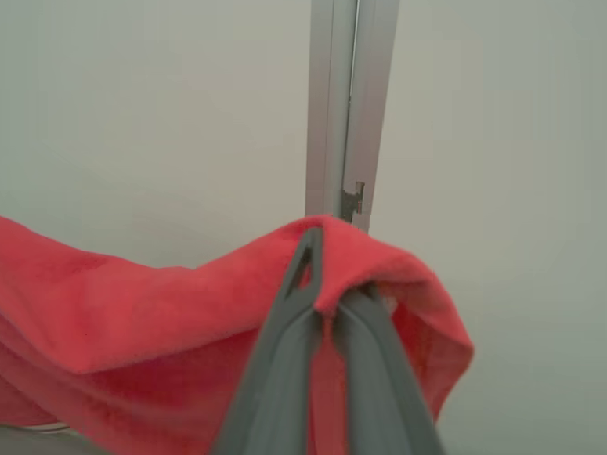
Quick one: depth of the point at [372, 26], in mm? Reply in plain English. Somewhere near 298 millimeters.
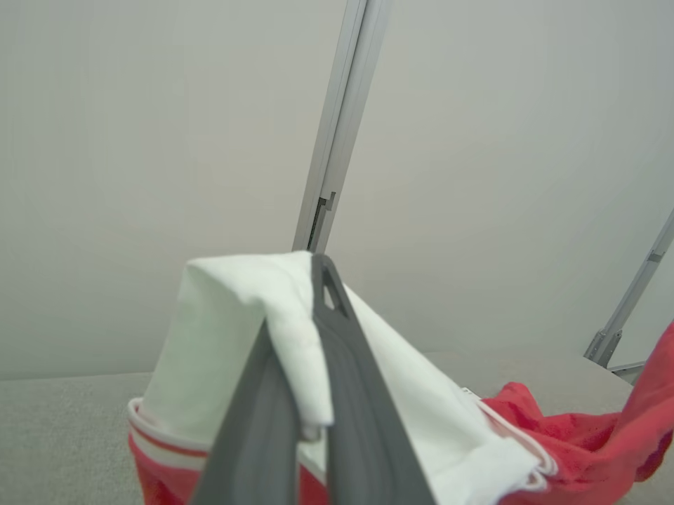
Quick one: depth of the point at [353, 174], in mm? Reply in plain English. Somewhere near 583 millimeters.
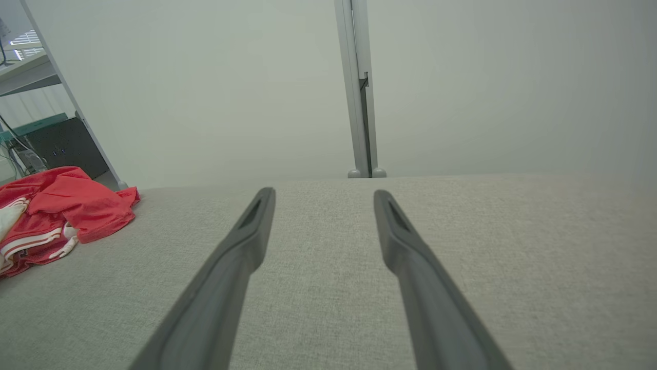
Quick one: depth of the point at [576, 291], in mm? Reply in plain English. Somewhere near 190 millimeters.
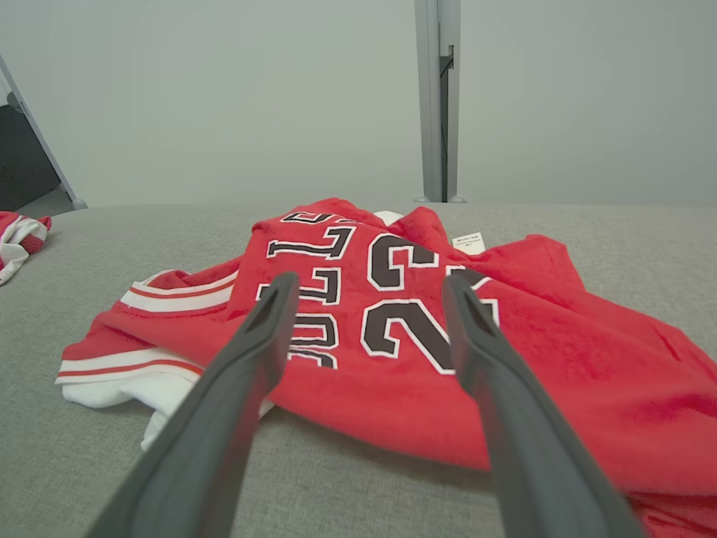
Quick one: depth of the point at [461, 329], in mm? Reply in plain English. Somewhere near 84 millimeters.
